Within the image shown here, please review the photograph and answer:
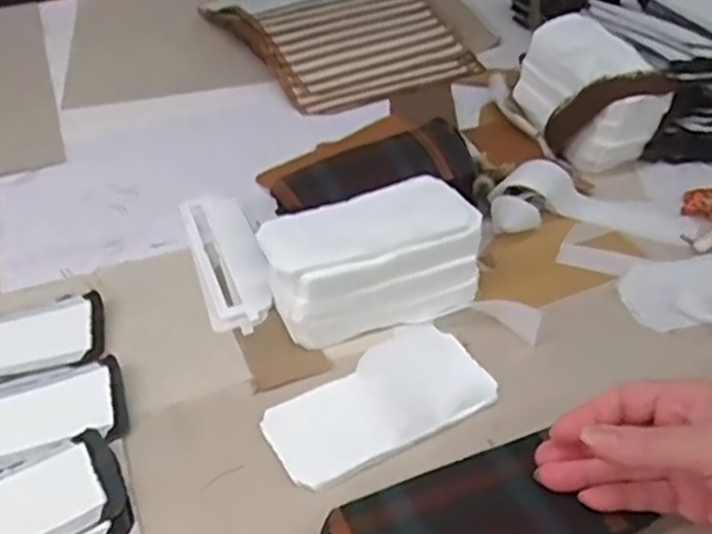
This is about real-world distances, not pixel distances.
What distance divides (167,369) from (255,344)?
0.064 m

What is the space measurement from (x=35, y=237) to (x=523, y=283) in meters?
0.436

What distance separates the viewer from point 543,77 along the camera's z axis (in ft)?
2.338

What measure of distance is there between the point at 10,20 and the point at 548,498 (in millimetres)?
1027

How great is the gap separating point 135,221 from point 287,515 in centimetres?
35.6

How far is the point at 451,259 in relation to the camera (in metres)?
0.517

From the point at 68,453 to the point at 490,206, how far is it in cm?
37.6

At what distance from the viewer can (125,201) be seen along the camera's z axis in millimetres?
694

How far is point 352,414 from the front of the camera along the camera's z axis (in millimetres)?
456

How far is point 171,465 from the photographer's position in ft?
1.457

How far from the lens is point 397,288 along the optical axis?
514 millimetres

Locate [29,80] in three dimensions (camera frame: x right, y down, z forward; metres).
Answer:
(-0.411, -0.236, 0.913)

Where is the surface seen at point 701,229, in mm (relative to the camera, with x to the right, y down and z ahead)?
(299, -33, 627)

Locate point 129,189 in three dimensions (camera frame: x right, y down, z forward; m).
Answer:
(-0.222, -0.076, 0.709)

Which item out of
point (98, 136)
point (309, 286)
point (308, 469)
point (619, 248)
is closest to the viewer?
point (308, 469)

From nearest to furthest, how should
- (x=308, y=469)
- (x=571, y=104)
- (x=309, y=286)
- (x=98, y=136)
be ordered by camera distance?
(x=308, y=469) < (x=309, y=286) < (x=571, y=104) < (x=98, y=136)

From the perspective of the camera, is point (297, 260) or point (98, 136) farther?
point (98, 136)

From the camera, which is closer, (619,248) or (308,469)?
(308,469)

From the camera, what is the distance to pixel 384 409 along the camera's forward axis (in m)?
0.457

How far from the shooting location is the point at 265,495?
42.0 cm

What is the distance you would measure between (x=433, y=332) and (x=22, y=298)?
1.090ft

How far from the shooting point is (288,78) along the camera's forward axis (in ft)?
2.793

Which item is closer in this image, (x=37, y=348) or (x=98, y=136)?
(x=37, y=348)
